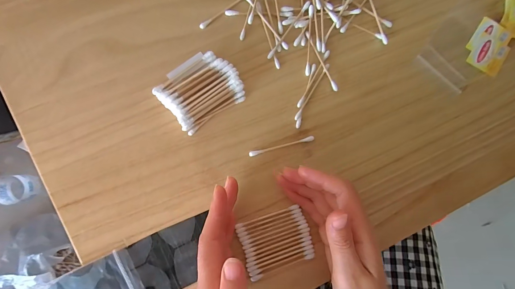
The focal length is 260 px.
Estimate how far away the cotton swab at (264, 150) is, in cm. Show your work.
Endpoints: (248, 155), (314, 137)
Actual span ≈ 7.2 cm
Span in pixels = √((314 − 248)² + (155 − 137)²) = 68 px
Depth = focal length × actual span / span in pixels = 260 × 7.2 / 68 = 27.5 cm
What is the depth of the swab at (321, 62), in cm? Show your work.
Endpoints: (308, 36), (336, 91)
Actual span ≈ 6.7 cm
Span in pixels = √((336 − 308)² + (91 − 36)²) = 62 px
Depth = focal length × actual span / span in pixels = 260 × 6.7 / 62 = 28.1 cm
